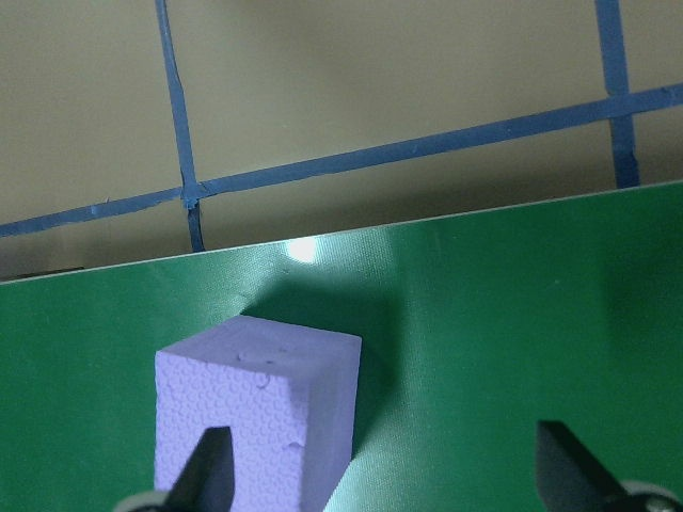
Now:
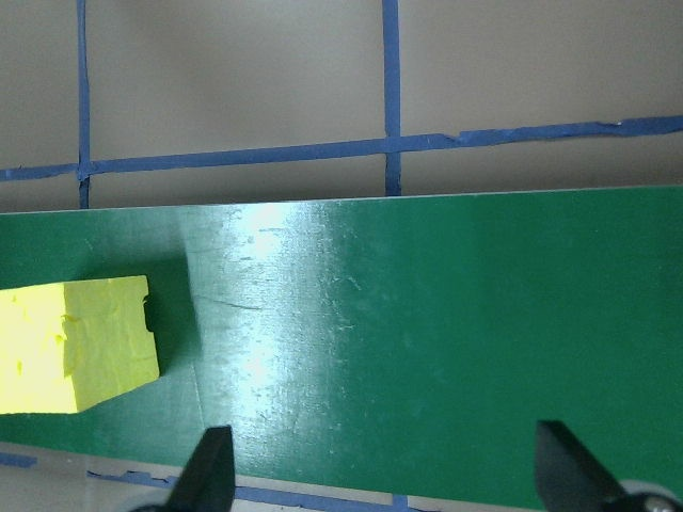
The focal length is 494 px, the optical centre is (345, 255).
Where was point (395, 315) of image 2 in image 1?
out of view
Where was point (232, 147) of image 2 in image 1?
[387, 140]
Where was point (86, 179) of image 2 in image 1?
[196, 205]
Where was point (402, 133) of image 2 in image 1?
[632, 89]
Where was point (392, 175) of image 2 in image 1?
[622, 147]
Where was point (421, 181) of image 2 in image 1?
[666, 150]
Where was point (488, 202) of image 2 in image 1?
out of view
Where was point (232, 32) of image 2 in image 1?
out of view
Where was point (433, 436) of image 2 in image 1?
out of view
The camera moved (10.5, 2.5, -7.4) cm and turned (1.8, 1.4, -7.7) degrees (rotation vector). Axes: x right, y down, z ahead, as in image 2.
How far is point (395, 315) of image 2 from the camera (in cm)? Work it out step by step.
In image 1: out of view, so can't triangulate
Depth by eye ~ 25.2 cm
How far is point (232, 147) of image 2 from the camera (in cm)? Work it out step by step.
In image 1: (387, 140)
Lens distortion: small
With the camera's turn undone = (387, 140) rotated by (-1.8, -1.4, 7.7) degrees = (389, 162)
Parallax in x = 389 - 232 = 157 px
Pixels from centre = 389 - 345 = 44 px
Depth = (focal length * move right - pixels from centre * move ahead) / parallax = (494 * 10.5 - 44 * (-7.4)) / 157 = (5187 - (-325.6)) / 157 = 5512.6 / 157 = 35.1 cm
